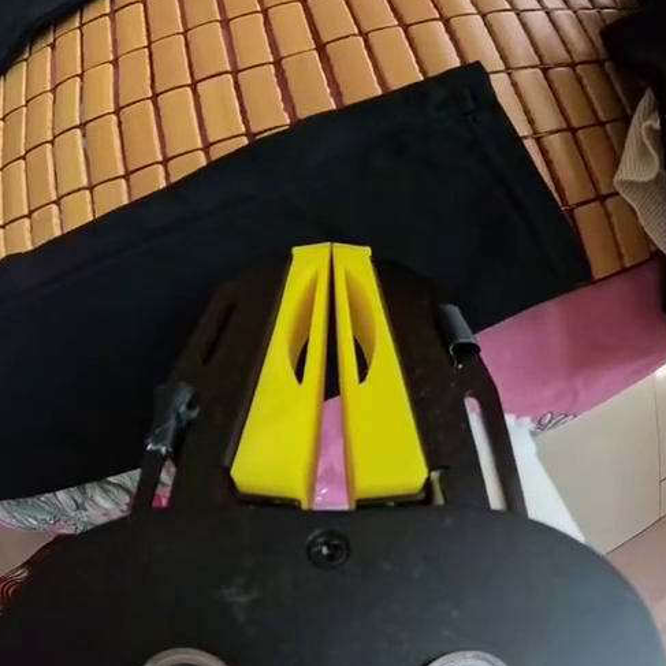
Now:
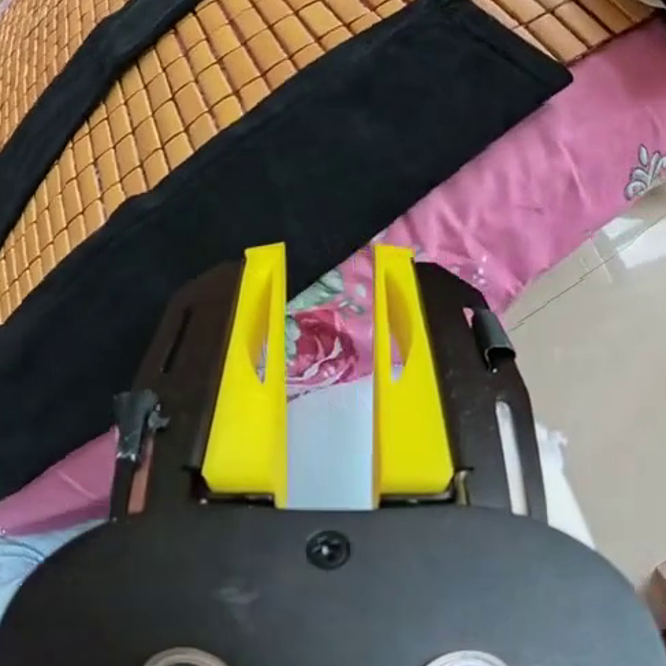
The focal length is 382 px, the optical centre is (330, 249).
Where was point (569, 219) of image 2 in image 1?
hidden
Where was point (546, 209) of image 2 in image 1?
hidden
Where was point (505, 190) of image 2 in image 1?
hidden
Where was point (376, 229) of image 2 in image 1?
hidden
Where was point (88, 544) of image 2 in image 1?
on the gripper
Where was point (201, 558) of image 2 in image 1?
on the gripper
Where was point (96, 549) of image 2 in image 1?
on the gripper
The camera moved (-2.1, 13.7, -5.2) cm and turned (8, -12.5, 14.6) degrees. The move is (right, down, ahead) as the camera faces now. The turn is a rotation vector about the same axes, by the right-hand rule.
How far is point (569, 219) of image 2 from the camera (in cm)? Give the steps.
In image 1: hidden, so can't triangulate
Depth by eye ≈ 20.4 cm
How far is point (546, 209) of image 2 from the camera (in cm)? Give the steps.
In image 1: hidden, so can't triangulate
Depth by eye ≈ 20.1 cm
